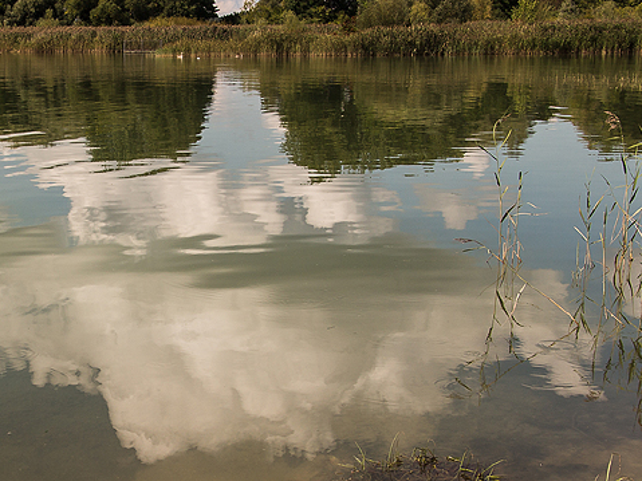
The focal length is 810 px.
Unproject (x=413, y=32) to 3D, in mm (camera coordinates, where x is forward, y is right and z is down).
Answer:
(47506, 5308, -12135)

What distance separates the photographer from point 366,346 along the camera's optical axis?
19.5 ft

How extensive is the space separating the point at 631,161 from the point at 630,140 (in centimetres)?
192

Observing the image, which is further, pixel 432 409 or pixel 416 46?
pixel 416 46

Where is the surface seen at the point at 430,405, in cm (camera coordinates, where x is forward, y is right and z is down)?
(516, 64, 99)

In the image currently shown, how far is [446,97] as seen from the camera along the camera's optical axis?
24.7 m

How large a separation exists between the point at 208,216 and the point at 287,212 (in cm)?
96

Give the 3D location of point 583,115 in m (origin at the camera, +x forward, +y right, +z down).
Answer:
(20.28, 6.22, -3.04)

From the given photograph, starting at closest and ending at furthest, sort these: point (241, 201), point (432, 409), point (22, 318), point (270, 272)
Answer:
point (432, 409) < point (22, 318) < point (270, 272) < point (241, 201)

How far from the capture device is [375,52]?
48443mm

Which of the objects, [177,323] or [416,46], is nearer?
[177,323]

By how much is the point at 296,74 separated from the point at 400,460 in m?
32.2

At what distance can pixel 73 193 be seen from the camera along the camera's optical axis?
416 inches

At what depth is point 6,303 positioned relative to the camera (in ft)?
21.2

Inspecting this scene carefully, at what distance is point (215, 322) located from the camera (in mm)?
6253

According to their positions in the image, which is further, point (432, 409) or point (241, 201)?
point (241, 201)

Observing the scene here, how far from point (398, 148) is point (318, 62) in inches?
1227

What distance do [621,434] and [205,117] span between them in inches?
622

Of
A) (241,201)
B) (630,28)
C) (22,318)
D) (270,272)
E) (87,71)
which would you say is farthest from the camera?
(630,28)

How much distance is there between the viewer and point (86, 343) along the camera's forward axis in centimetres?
578

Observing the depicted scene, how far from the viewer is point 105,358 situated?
5.55 m

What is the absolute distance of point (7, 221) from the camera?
9.07m

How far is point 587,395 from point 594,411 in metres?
0.23
